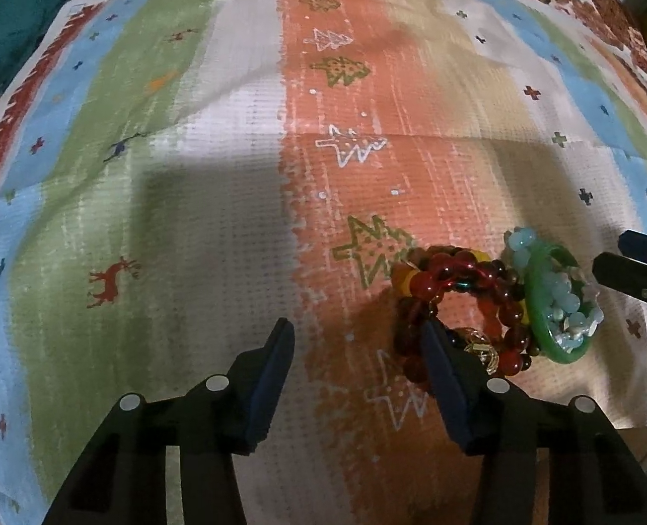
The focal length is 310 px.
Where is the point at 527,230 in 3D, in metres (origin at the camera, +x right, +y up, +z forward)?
(0.129, 0.020, 0.165)

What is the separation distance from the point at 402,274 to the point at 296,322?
0.057 m

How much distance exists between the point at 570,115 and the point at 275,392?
0.343 meters

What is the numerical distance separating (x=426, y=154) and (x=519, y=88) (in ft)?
0.520

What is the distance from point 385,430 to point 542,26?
0.618 meters

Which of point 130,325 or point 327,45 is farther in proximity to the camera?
point 327,45

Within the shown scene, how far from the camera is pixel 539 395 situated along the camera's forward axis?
0.431ft

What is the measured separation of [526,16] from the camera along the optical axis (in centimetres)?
31.6

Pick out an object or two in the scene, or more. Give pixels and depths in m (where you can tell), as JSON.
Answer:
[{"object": "red bead bracelet", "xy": [457, 280]}, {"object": "gold charm", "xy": [481, 345], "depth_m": 0.131}, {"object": "striped blanket", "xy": [230, 220], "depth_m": 0.154}, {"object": "green bangle", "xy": [541, 321]}]

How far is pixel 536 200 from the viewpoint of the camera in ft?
0.575

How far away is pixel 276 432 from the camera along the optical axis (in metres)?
0.121

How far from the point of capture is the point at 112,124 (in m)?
0.174

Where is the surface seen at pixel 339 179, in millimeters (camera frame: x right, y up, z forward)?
(8, 46, 167)

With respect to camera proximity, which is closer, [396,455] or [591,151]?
[396,455]

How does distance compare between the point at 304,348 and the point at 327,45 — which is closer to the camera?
the point at 304,348

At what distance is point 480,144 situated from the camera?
18.6 cm

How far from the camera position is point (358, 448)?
11.9 cm

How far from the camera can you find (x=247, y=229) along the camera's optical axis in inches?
6.05
